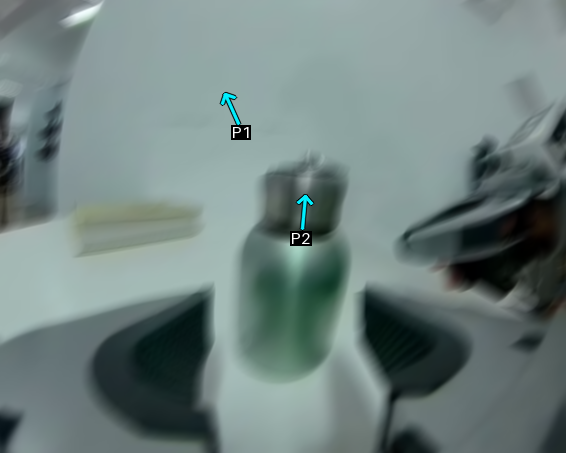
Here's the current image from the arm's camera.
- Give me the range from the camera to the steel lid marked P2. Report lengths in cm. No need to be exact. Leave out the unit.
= 10
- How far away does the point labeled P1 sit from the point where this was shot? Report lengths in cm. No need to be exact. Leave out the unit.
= 56
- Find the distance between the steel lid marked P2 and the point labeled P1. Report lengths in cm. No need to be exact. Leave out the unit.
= 66
